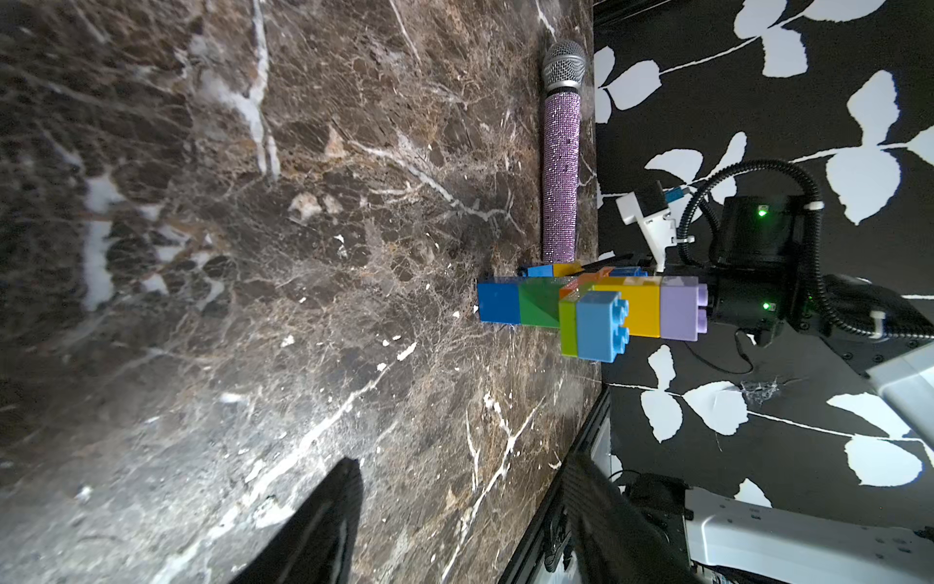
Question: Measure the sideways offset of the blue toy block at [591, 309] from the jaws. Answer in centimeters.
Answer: 7.5 cm to the right

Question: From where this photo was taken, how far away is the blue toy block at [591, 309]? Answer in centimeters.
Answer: Approximately 18.4 cm

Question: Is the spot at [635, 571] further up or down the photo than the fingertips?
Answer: Down

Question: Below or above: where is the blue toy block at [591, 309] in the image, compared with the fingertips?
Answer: Above

